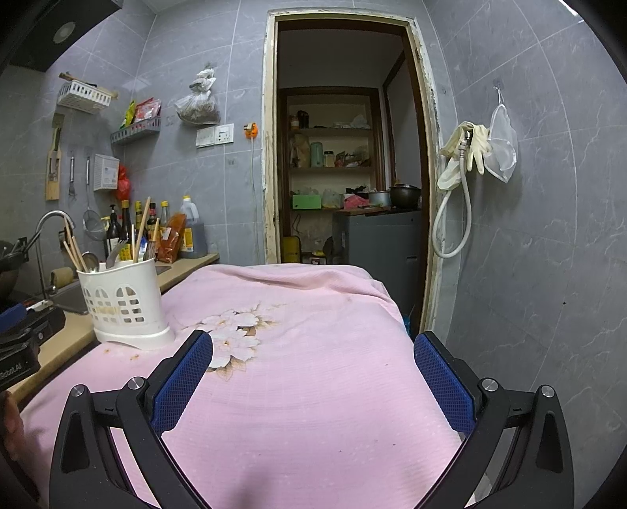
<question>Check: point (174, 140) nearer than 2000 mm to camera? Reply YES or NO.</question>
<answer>YES</answer>
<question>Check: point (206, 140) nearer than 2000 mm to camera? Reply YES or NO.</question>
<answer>YES</answer>
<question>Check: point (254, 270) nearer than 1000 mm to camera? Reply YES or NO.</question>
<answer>YES</answer>
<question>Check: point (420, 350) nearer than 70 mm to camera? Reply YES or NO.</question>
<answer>NO</answer>
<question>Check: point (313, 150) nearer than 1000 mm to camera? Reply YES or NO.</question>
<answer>NO</answer>
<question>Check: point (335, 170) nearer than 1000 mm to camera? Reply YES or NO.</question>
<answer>NO</answer>
